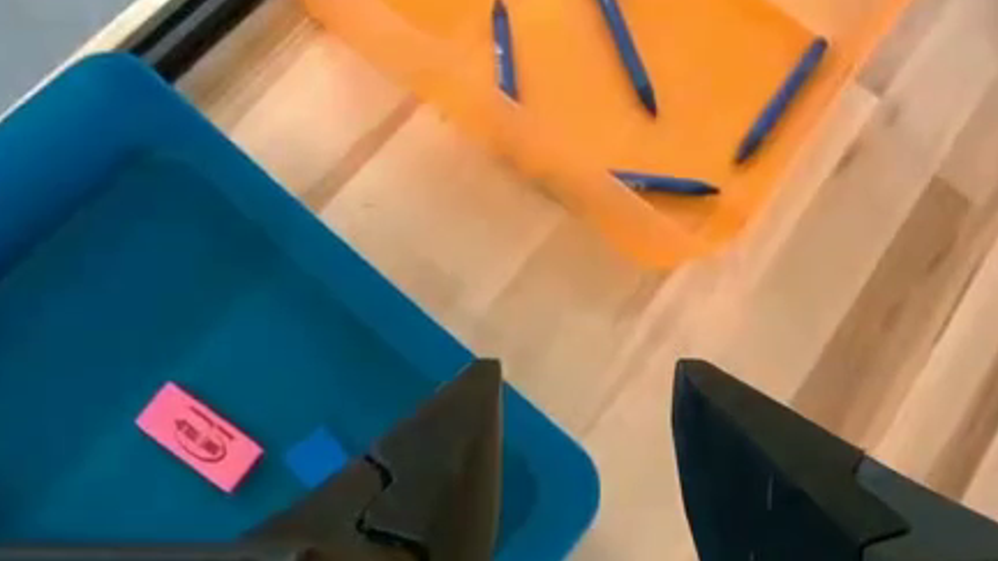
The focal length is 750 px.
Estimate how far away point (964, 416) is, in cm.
35.1
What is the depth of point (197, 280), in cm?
32.7
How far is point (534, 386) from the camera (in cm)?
33.2
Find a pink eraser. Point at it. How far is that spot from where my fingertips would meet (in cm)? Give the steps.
Where the fingertips would meet: at (601, 399), depth: about 11.0 cm
Pink eraser: at (199, 437), depth: about 30.0 cm
Ahead = object depth - fingertip depth = 30.0 - 11.0 = 19.0 cm
Right of the fingertips: about -14.4 cm
Down from the fingertips: about 4.9 cm
Total distance = sqrt(ahead^2 + right^2 + down^2) = sqrt(19.0^2 + (-14.4)^2 + 4.9^2) = 24.3 cm
